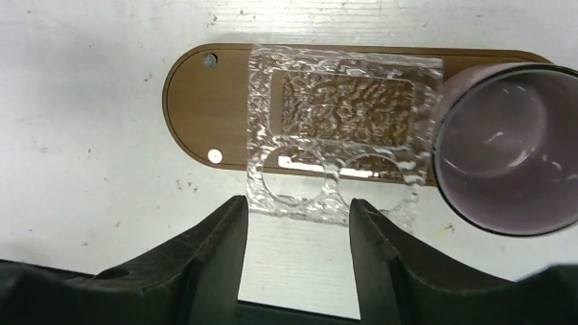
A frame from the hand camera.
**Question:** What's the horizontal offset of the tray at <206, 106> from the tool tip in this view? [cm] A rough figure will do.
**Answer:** left: 8 cm

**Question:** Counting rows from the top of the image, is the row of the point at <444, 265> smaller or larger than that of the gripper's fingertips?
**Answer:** larger

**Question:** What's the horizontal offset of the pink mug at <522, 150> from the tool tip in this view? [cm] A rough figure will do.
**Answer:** right: 15 cm

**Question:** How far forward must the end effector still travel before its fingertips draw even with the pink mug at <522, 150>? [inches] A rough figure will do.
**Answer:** roughly 3 in

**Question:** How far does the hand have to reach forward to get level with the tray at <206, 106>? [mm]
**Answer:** roughly 143 mm

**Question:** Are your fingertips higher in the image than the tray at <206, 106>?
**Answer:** no

